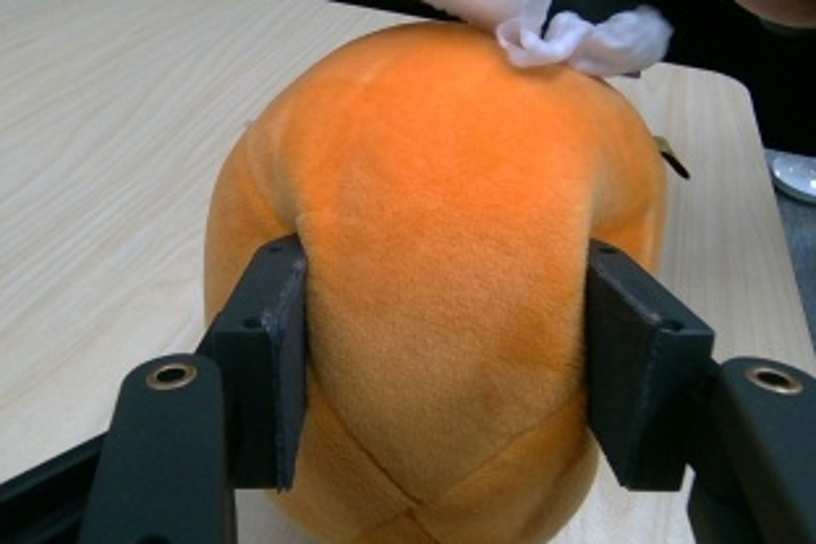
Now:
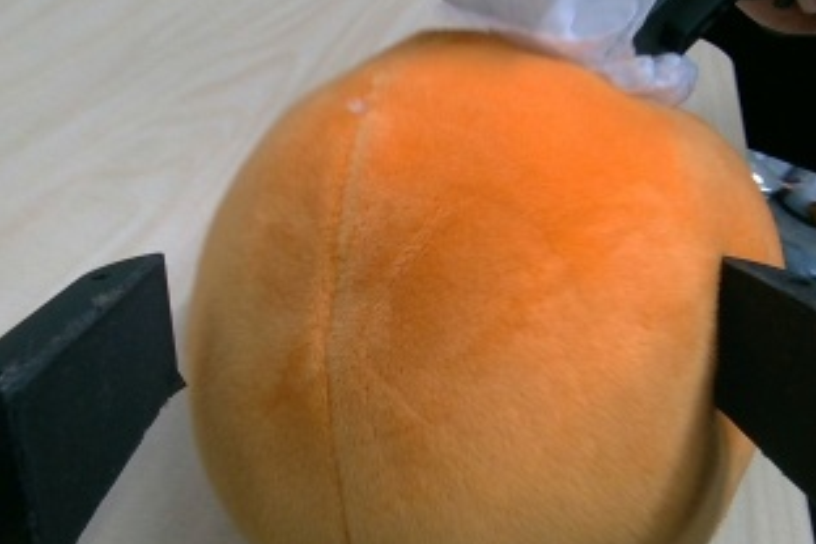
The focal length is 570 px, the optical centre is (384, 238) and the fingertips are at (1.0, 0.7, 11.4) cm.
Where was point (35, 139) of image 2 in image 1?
[101, 260]
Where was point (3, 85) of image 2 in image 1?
[72, 213]
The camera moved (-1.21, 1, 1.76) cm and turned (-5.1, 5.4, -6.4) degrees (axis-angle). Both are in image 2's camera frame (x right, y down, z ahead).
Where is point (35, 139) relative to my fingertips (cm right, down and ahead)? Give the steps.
Same point in image 1: (101, 260)
Lens distortion: small
Corrected for the turn = (101, 260) rotated by (5.1, -5.4, 6.4) degrees = (32, 172)
Parallax in y = 172 − 139 = 33 px
Pixels from centre = 172 − 238 = -66 px
Depth = (focal length × move down − pixels from centre × move ahead) ÷ parallax = (570 × 1 − (-66) × 1.76) ÷ 33 = (570 − (-116.16)) ÷ 33 = 686.16 ÷ 33 = 20.8 cm
Right of the camera ≈ -12.9 cm
Down from the camera ≈ -3.6 cm
Offset = (right, down, depth) − fingertips = (-12.9, -3.6, 20.8) − (1.0, 0.7, 11.4) = (-13.9, -4.3, 9.4) cm
Is that point where the fingertips would close? no
